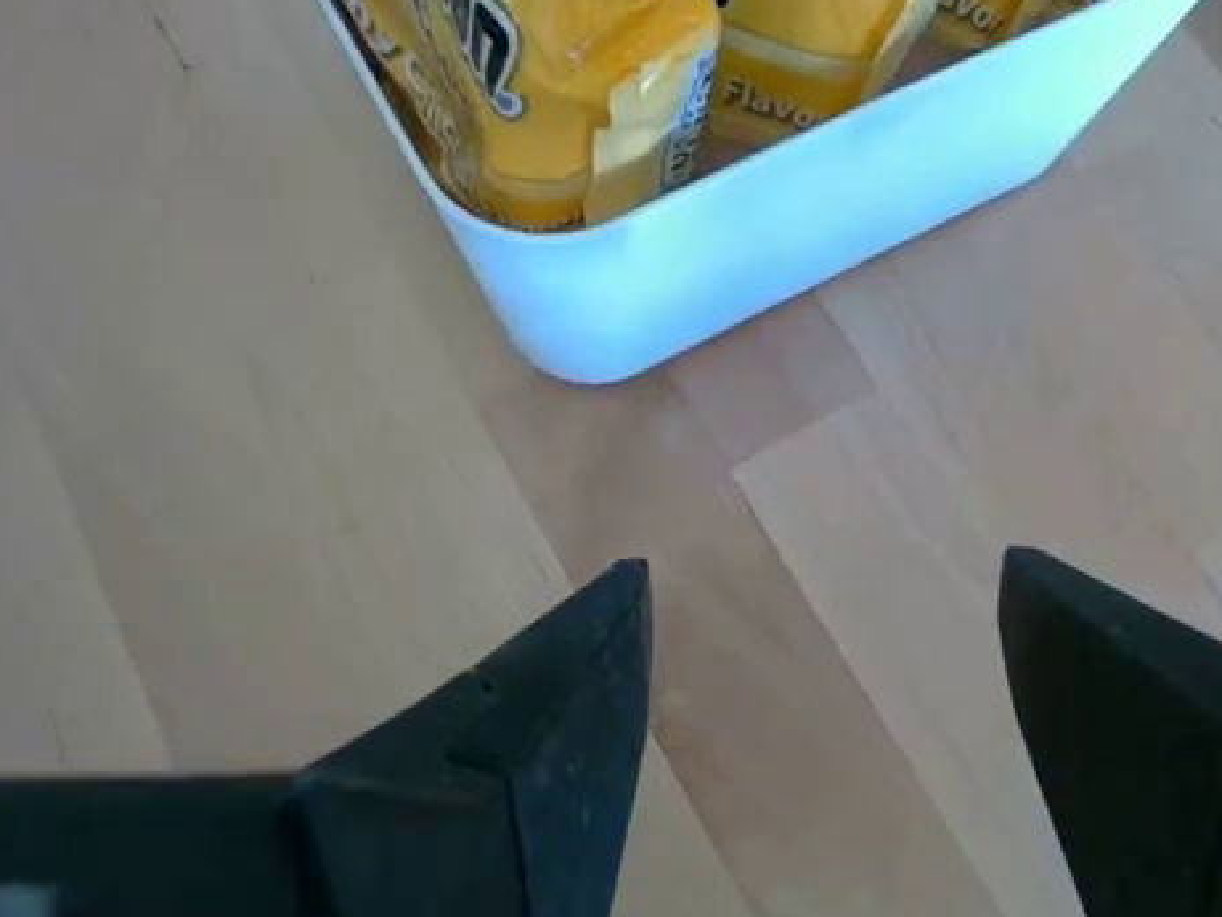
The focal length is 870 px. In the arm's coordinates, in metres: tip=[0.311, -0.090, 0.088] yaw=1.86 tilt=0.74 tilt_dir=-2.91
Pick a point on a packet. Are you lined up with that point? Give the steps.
Packet: at (550, 78)
Where the gripper would land if it went straight down: (760, 701)
Gap right in the image ~ -0.038 m
Gap up in the image ~ 0.075 m
Image right, in the arm's axes = (cos(yaw), sin(yaw)) = (cos(1.86), sin(1.86)) = (-0.285, 0.958)
Image up, in the arm's axes = (-sin(yaw), cos(yaw)) = (-0.958, -0.285)
Move = gap right * image right + gap up * image up = -0.038 * (-0.285, 0.958) + 0.075 * (-0.958, -0.285) = (-0.061, -0.058) m
Target = tip + move = (0.311, -0.090) + (-0.061, -0.058) = (0.250, -0.148) m
Distance to move = sqrt((-0.061)**2 + (-0.058)**2) = 0.084 m
Lined up (within 0.02 m)? 0.084 >= 0.02, so no
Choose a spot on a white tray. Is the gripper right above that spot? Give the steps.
White tray: at (613, 292)
Where the gripper would land if it went straight down: (760, 701)
Gap right in the image ~ -0.033 m
Gap up in the image ~ 0.071 m
Image right, in the arm's axes = (cos(yaw), sin(yaw)) = (cos(1.86), sin(1.86)) = (-0.285, 0.958)
Image up, in the arm's axes = (-sin(yaw), cos(yaw)) = (-0.958, -0.285)
Move = gap right * image right + gap up * image up = -0.033 * (-0.285, 0.958) + 0.071 * (-0.958, -0.285) = (-0.059, -0.052) m
Target = tip + move = (0.311, -0.090) + (-0.059, -0.052) = (0.252, -0.142) m
Distance to move = sqrt((-0.059)**2 + (-0.052)**2) = 0.079 m
Lined up (within 0.02 m)? 0.079 >= 0.02, so no
